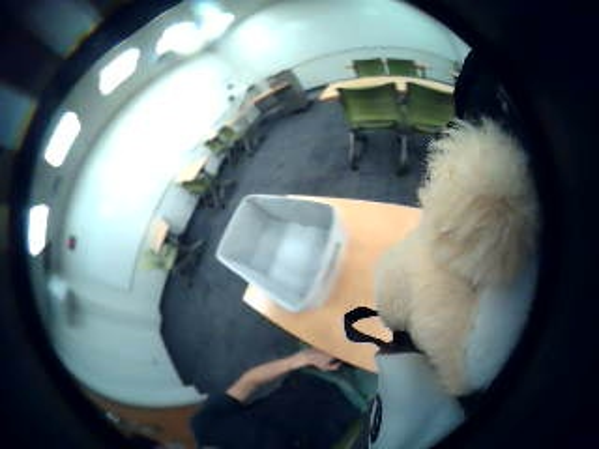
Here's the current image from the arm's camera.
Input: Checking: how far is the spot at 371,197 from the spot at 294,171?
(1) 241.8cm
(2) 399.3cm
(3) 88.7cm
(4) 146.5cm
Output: (3) 88.7cm
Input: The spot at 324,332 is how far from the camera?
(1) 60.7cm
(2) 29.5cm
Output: (2) 29.5cm
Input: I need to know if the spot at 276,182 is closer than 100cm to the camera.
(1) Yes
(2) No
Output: (2) No
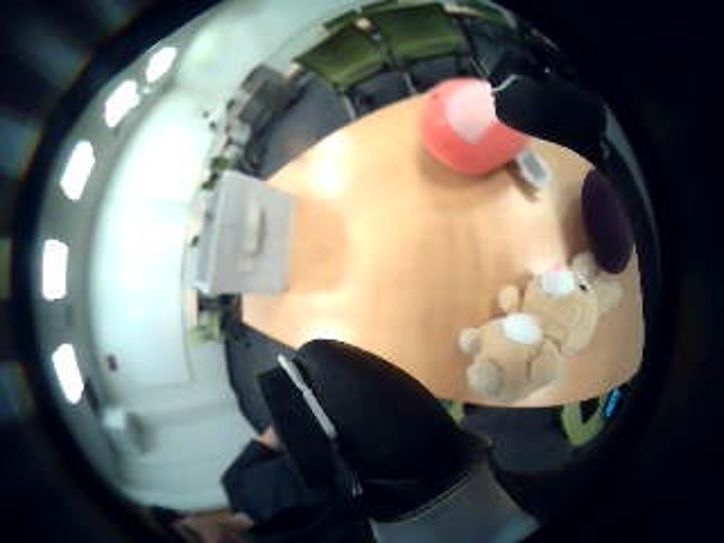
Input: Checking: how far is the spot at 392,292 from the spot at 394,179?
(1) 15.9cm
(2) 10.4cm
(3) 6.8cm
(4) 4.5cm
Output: (1) 15.9cm
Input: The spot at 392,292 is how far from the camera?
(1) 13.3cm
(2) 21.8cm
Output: (2) 21.8cm
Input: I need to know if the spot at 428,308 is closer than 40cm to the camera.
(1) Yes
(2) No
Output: (1) Yes
